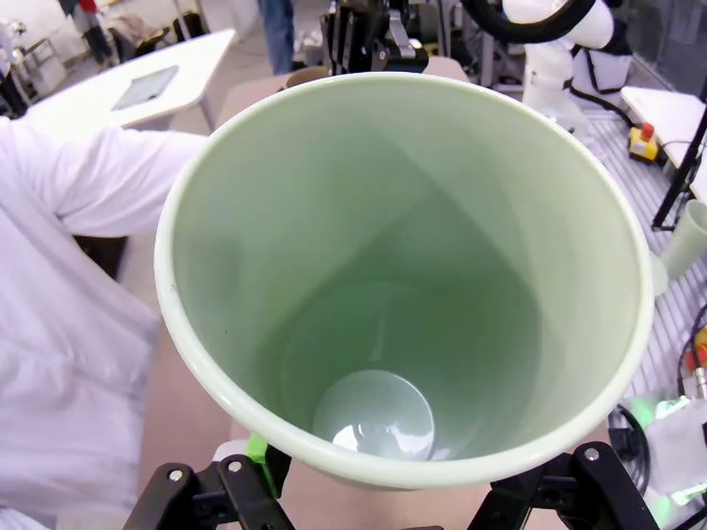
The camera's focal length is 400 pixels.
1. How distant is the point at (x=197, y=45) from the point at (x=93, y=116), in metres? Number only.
0.488
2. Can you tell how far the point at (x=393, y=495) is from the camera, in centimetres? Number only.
39.0
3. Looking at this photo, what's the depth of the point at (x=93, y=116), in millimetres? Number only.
1087
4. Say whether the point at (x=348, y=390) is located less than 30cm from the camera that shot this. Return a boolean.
true
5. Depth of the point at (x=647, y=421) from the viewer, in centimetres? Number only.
48.9
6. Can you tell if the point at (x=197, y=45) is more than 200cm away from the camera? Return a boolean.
false
